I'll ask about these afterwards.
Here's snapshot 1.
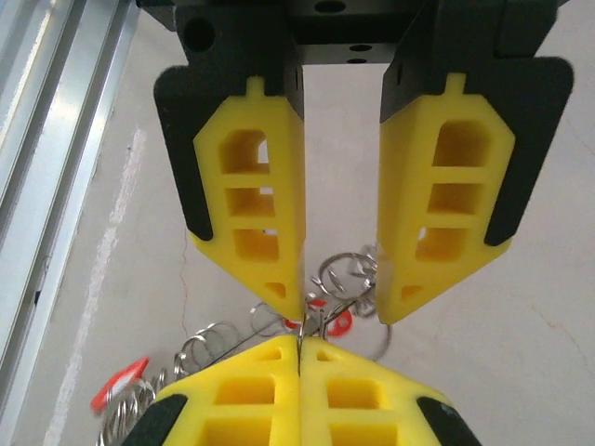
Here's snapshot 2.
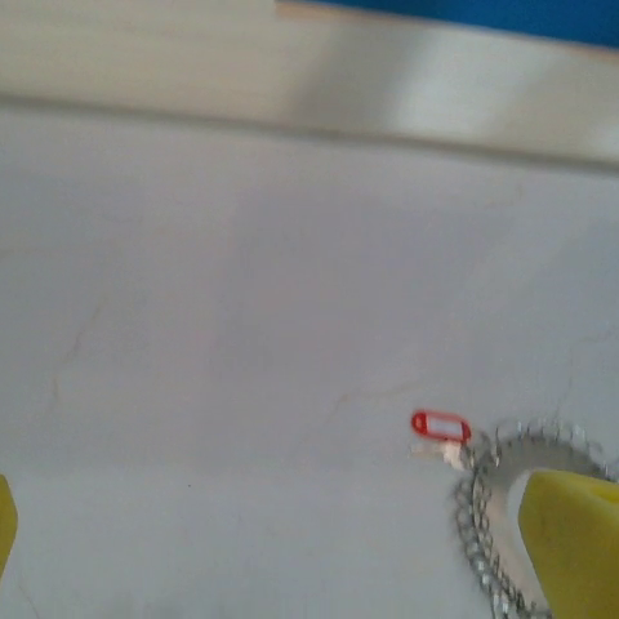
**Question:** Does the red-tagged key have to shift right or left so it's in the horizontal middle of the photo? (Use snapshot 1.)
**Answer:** right

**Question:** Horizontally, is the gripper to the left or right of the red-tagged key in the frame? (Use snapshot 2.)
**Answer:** left

